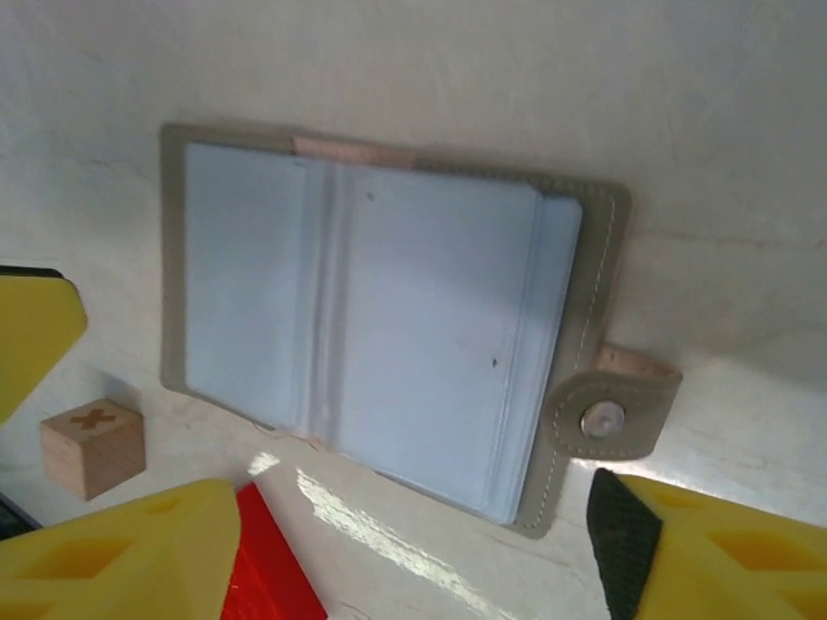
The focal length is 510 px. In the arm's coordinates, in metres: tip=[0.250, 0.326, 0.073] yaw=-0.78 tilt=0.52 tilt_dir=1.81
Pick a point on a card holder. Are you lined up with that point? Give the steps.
Card holder: pixel (601, 386)
Where the gripper would land: (499, 406)
Offset right in the image ≈ 0.028 m
Offset up in the image ≈ 0.017 m
Image right, in the arm's axes = (cos(yaw), sin(yaw)) = (cos(-0.78), sin(-0.78)) = (0.711, -0.703)
Image up, in the arm's axes = (-sin(yaw), cos(yaw)) = (0.703, 0.711)
Move = offset right × image right + offset up × image up = 0.028 × (0.711, -0.703) + 0.017 × (0.703, 0.711) = (0.032, -0.008) m
Goal = tip + move = (0.250, 0.326) + (0.032, -0.008) = (0.282, 0.318) m
Length of the move = √(0.032² + (-0.008)²) = 0.033 m
Lined up (within 0.02 m)? 0.033 ≥ 0.02, so no
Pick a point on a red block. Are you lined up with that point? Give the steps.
Red block: pixel (272, 588)
Where the gripper would land: (499, 406)
Offset right in the image ≈ -0.089 m
Offset up in the image ≈ -0.088 m
Image right, in the arm's axes = (cos(yaw), sin(yaw)) = (cos(-0.78), sin(-0.78)) = (0.711, -0.703)
Image up, in the arm's axes = (-sin(yaw), cos(yaw)) = (0.703, 0.711)
Move = offset right × image right + offset up × image up = -0.089 × (0.711, -0.703) + (-0.088) × (0.703, 0.711) = (-0.125, 0.000) m
Goal = tip + move = (0.250, 0.326) + (-0.125, 0.000) = (0.125, 0.326) m
Length of the move = √((-0.125)² + 0.000²) = 0.125 m
Lined up (within 0.02 m)? 0.125 ≥ 0.02, so no
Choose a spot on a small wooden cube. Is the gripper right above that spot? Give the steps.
Small wooden cube: pixel (93, 442)
Where the gripper would land: (499, 406)
Offset right in the image ≈ -0.175 m
Offset up in the image ≈ -0.041 m
Image right, in the arm's axes = (cos(yaw), sin(yaw)) = (cos(-0.78), sin(-0.78)) = (0.711, -0.703)
Image up, in the arm's axes = (-sin(yaw), cos(yaw)) = (0.703, 0.711)
Move = offset right × image right + offset up × image up = -0.175 × (0.711, -0.703) + (-0.041) × (0.703, 0.711) = (-0.153, 0.094) m
Goal = tip + move = (0.250, 0.326) + (-0.153, 0.094) = (0.097, 0.420) m
Length of the move = √((-0.153)² + 0.094²) = 0.180 m
Lined up (within 0.02 m)? 0.180 ≥ 0.02, so no
